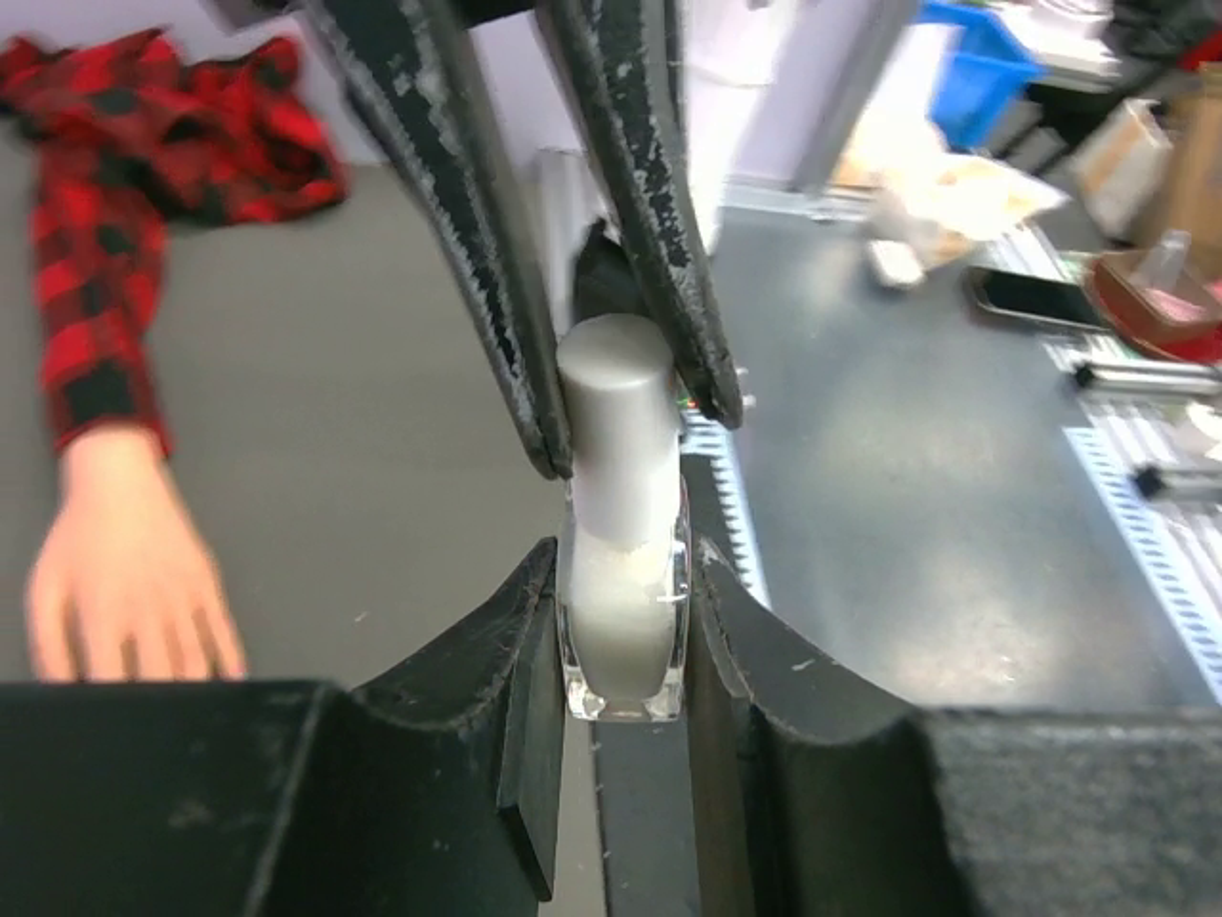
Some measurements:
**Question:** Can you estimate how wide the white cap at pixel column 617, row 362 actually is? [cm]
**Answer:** 1.4

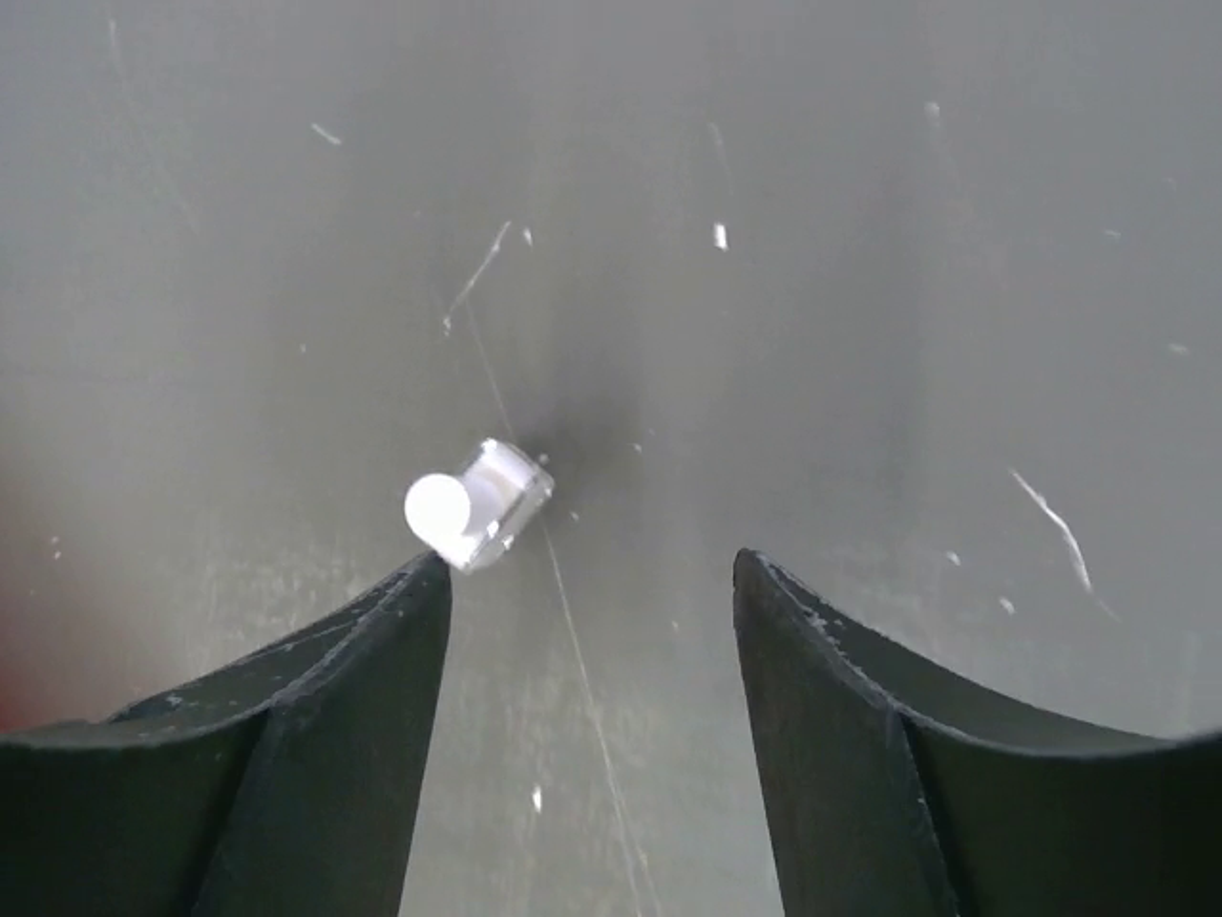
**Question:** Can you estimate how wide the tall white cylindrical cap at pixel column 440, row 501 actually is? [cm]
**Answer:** 1.5

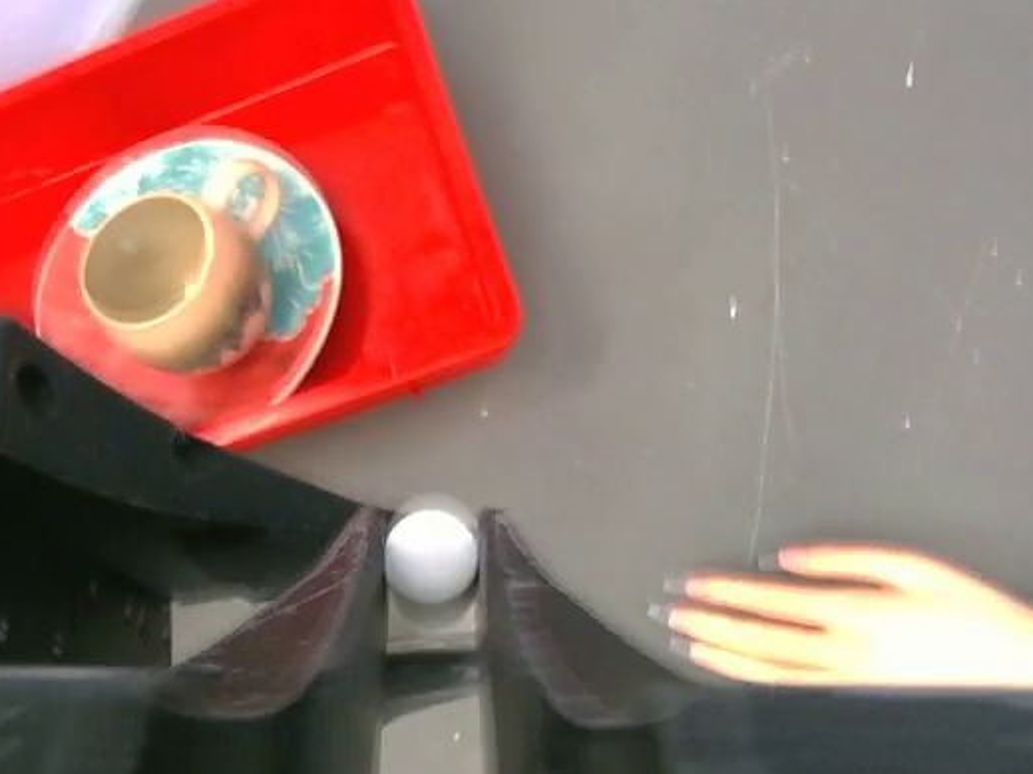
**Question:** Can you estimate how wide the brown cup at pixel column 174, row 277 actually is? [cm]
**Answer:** 10.3

